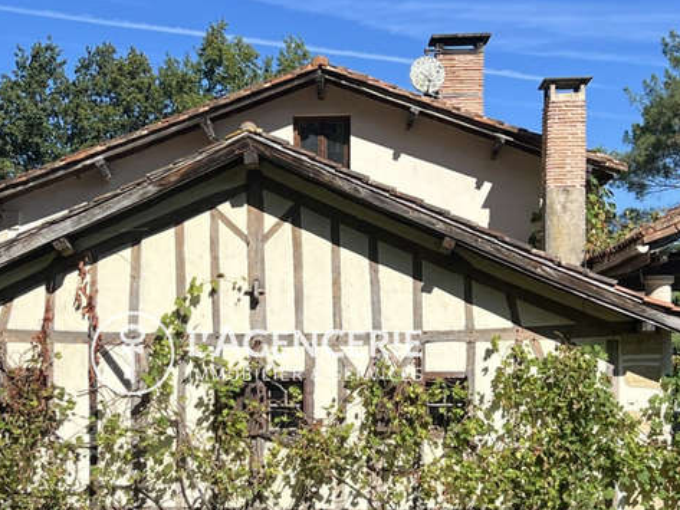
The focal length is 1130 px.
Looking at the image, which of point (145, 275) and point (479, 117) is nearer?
point (145, 275)

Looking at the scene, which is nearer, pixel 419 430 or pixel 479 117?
pixel 419 430

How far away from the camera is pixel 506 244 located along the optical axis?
13.8 m

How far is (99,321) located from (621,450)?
21.8ft

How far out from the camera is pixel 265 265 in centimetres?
1432

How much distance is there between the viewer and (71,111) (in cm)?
5362

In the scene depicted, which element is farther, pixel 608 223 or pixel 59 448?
pixel 608 223

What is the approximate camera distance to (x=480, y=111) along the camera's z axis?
20.4m

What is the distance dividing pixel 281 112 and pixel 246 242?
5191 mm

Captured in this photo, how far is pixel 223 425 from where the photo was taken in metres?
14.1

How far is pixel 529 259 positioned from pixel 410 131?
19.1ft

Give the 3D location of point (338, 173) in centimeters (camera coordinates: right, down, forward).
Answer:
(-3, -98, 1389)

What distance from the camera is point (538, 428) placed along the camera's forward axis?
14.1 m

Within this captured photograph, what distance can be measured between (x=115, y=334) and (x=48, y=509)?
2.36m

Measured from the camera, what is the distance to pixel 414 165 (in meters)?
19.0

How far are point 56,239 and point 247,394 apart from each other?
3065 mm

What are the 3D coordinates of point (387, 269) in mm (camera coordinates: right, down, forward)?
(587, 189, 14363)

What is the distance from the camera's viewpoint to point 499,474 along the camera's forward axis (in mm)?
13914

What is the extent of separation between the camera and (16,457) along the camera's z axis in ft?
44.9

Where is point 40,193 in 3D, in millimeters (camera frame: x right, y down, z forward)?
(-5087, -1054, 19075)

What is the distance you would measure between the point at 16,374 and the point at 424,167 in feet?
26.4
